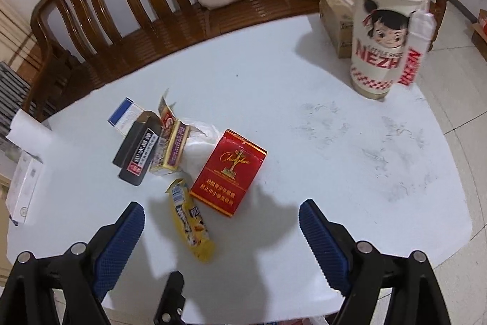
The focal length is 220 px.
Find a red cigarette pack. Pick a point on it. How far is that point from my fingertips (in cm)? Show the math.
Where the fingertips would meet: at (225, 206), depth ≈ 12.9 cm
Red cigarette pack: at (228, 173), depth ≈ 24.0 cm
Forward = object depth − fingertip depth = 24.0 − 12.9 = 11.1 cm
Right of the fingertips ≈ 0.4 cm
Down from the fingertips ≈ -0.7 cm
Straight-line distance = √(forward² + right² + down²) = √(11.1² + 0.4² + (-0.7)²) = 11.1 cm
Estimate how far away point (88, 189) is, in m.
0.344
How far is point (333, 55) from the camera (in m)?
0.304
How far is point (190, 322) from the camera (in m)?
0.204
